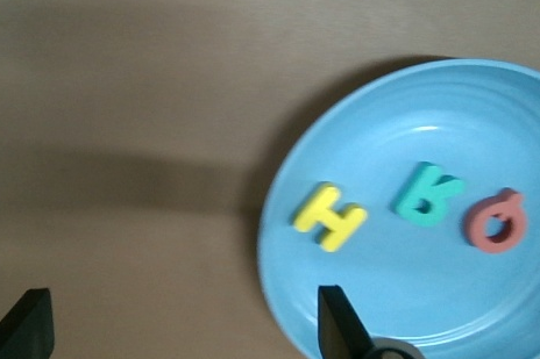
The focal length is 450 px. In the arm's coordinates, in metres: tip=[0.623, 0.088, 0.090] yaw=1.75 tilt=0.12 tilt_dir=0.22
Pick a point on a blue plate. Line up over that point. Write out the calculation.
Blue plate: at (516, 98)
Going straight down, the gripper lands at: (193, 195)
Error right in the picture ~ 0.170 m
Error up in the picture ~ 0.054 m
Picture right, in the arm's axes = (cos(yaw), sin(yaw)) = (cos(1.75), sin(1.75)) = (-0.178, 0.984)
Picture up, in the arm's axes = (-sin(yaw), cos(yaw)) = (-0.984, -0.178)
Move = error right * picture right + error up * picture up = 0.170 * (-0.178, 0.984) + 0.054 * (-0.984, -0.178) = (-0.083, 0.158) m
New position = tip + move = (0.623, 0.088) + (-0.083, 0.158) = (0.540, 0.246) m
Length of the move = sqrt((-0.083)**2 + 0.158**2) = 0.178 m
Lined up before the move (within 0.02 m)? 0.178 >= 0.02, so no
